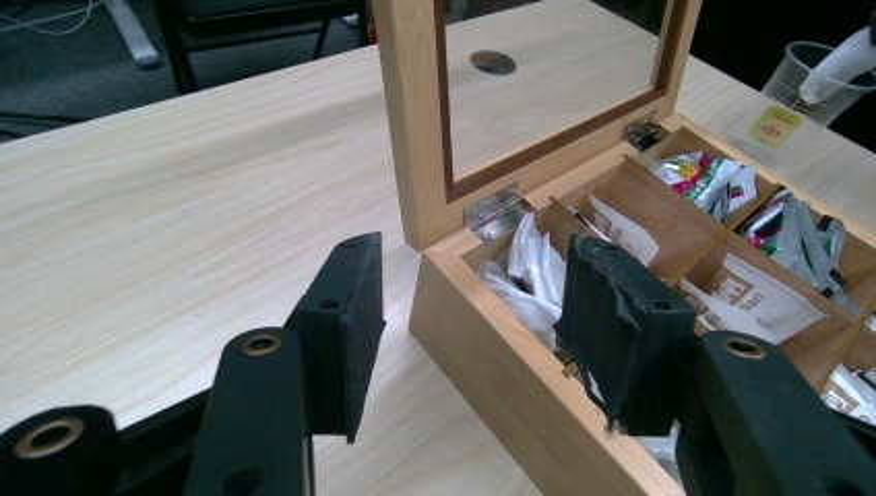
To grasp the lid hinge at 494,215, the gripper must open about 0.02m.
